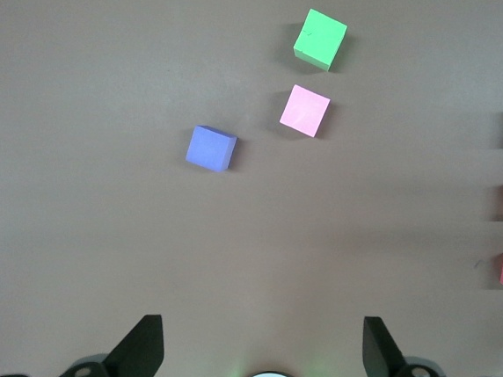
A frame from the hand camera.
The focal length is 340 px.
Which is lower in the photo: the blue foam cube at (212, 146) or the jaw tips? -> the jaw tips
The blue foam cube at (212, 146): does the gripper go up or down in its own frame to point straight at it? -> up
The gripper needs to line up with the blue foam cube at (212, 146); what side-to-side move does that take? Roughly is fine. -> 11 cm to the left
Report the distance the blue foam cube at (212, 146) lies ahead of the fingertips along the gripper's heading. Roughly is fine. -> about 40 cm
